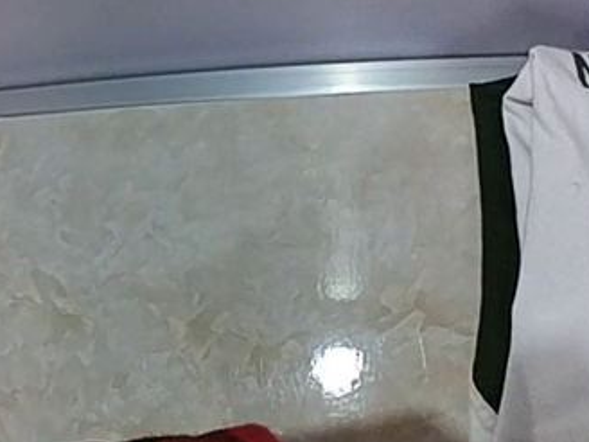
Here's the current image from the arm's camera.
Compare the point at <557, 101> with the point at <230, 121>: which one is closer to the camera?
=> point at <557, 101>
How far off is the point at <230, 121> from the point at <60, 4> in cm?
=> 11.3
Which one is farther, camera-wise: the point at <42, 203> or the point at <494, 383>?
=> point at <42, 203>
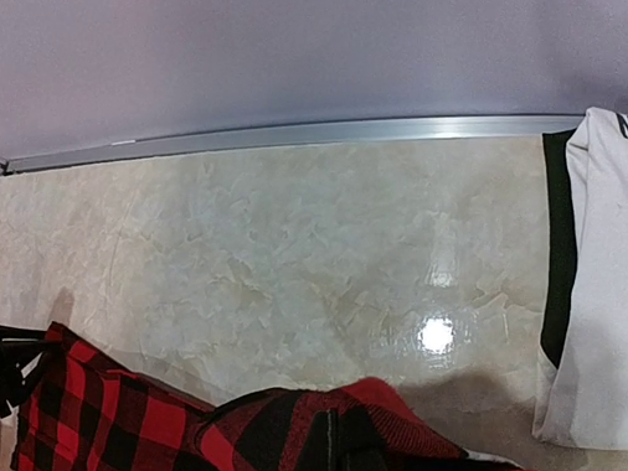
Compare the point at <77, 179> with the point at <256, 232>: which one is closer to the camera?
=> point at <256, 232>
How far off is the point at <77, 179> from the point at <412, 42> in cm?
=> 44.4
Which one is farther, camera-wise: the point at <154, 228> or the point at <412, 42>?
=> point at <154, 228>
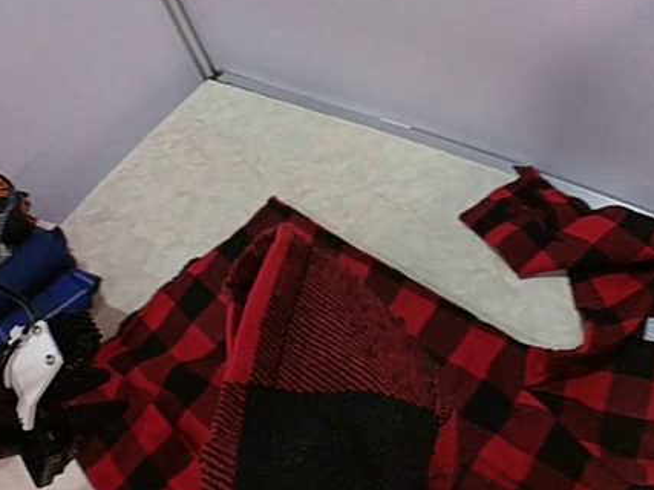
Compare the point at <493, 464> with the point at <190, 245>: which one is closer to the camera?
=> point at <493, 464>
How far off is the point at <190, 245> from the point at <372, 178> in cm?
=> 23.3
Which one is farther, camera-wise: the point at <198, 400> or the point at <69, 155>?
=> point at <69, 155>
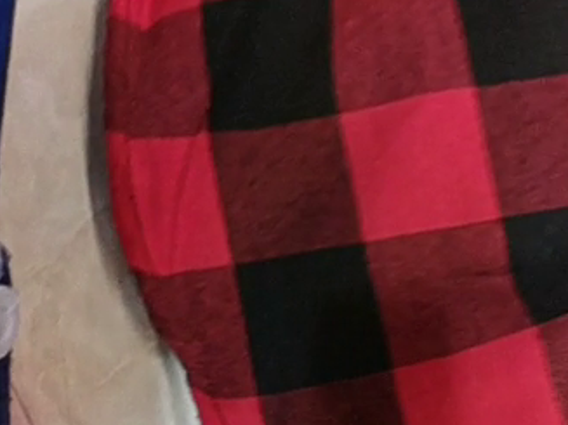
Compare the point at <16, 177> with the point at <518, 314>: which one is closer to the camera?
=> point at <518, 314>
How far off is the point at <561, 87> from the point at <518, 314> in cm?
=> 6.9
